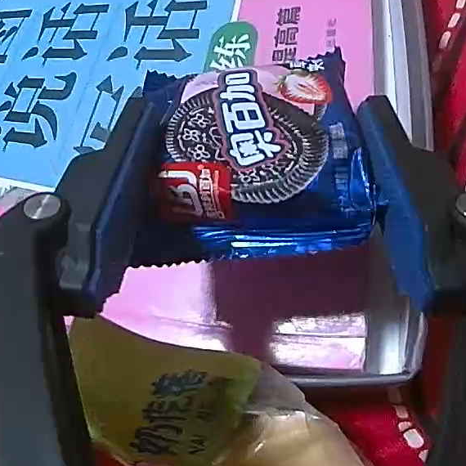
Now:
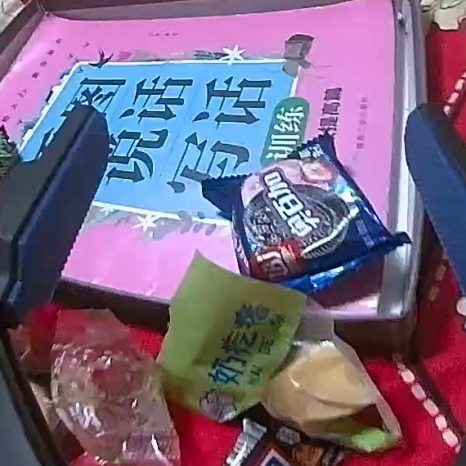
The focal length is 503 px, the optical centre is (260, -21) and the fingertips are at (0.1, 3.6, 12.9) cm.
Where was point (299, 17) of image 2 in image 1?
out of view
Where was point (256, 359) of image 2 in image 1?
[195, 426]
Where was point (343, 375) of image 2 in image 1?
[321, 458]
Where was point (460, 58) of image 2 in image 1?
out of view
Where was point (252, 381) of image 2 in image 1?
[194, 451]
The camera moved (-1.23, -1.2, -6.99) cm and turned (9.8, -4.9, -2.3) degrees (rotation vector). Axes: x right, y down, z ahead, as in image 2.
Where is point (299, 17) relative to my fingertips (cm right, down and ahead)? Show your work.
In image 1: out of view, so can't triangulate
Depth by eye ~ 33.1 cm
Right of the camera = (x - centre x) * depth / focal length = (299 - 260) * 33.1 / 503 = 2.6 cm
Down from the camera = (y - centre y) * depth / focal length = (17 - (-21)) * 33.1 / 503 = 2.5 cm
From the fingertips = (right, down, depth) - fingertips = (2.6, 2.5, 33.1) - (0.1, 3.6, 12.9) = (2.5, -1.1, 20.2) cm
Is that point where the fingertips would close? no
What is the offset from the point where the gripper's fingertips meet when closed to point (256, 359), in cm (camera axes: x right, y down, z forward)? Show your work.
In image 1: (195, 426)
Lens distortion: too large to triangulate
Depth by eye ~ 13.4 cm
Right of the camera ~ -0.1 cm
Down from the camera ~ 12.8 cm
From the fingertips = (right, down, depth) - fingertips = (-0.1, 12.8, 13.4) - (0.1, 3.6, 12.9) = (-0.2, 9.2, 0.5) cm
Is that point where the fingertips would close? no
